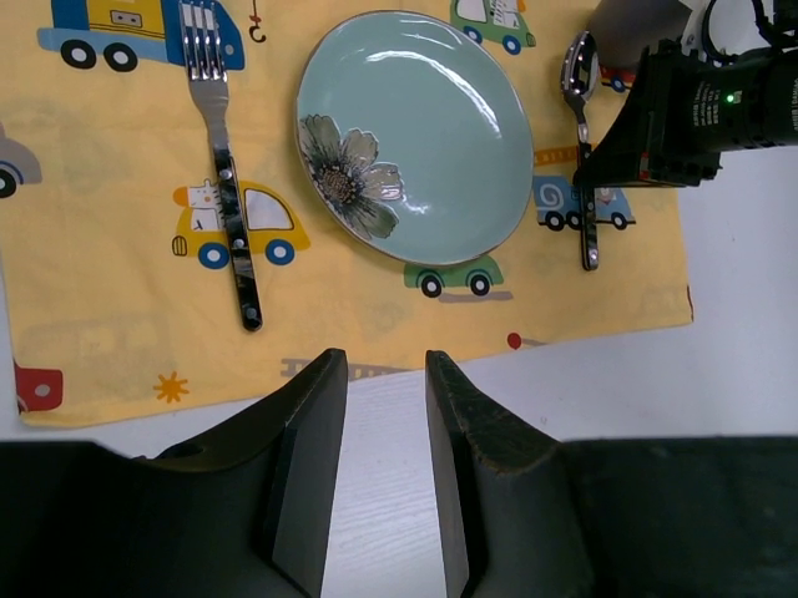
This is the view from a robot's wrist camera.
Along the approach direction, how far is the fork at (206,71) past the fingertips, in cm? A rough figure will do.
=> 25 cm
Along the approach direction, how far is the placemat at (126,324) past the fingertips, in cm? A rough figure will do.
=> 10 cm
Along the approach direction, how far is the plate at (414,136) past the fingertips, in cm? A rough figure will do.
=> 26 cm
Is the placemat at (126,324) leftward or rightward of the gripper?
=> left
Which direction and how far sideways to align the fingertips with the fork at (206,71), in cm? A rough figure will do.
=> left: 12 cm
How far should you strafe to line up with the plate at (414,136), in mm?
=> right: 16 mm
